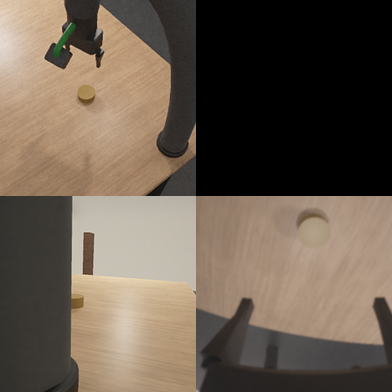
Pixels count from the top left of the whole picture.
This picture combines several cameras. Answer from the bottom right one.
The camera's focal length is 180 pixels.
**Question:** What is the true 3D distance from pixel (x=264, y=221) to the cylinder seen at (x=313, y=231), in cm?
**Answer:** 9.2 centimetres

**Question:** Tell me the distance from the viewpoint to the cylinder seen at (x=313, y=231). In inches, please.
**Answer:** 11.2 inches

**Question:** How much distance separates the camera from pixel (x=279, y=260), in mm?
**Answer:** 354 millimetres

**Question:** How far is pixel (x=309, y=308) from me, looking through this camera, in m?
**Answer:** 0.444 metres

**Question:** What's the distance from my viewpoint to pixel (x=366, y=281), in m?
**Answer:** 0.383 metres

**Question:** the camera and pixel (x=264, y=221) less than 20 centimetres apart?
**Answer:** nope

